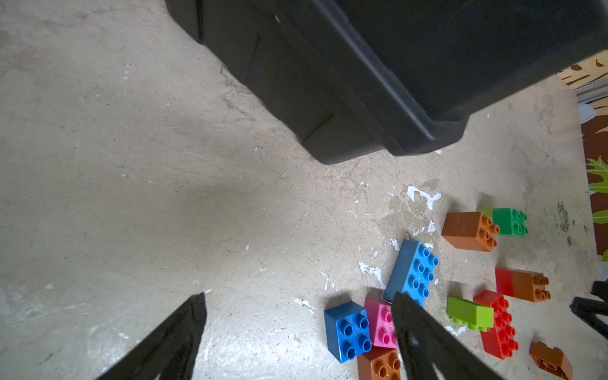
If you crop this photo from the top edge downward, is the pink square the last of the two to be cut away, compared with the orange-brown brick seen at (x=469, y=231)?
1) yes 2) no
1) yes
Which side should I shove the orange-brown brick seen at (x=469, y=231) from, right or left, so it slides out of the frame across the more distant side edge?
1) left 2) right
2) right
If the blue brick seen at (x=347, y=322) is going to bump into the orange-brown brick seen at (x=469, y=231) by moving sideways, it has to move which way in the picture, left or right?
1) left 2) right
2) right
